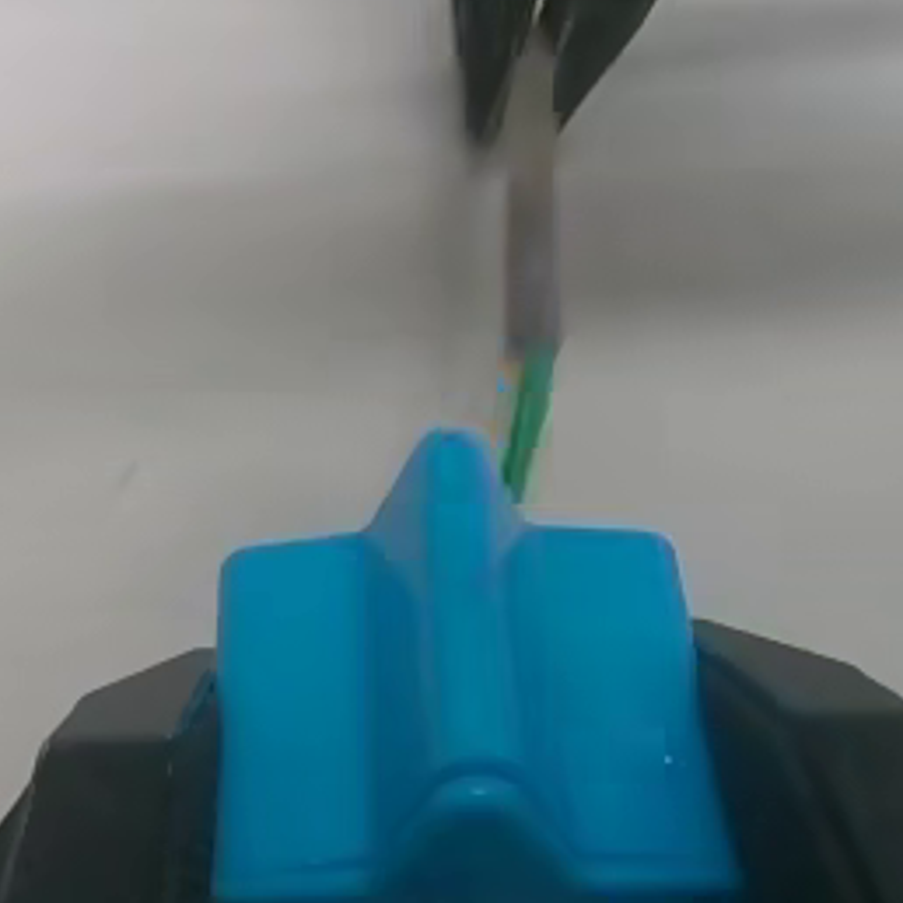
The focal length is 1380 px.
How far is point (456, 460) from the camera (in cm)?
9.0
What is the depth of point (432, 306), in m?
0.140
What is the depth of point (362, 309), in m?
0.142
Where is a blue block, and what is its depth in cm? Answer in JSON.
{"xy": [463, 754], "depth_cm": 7.3}
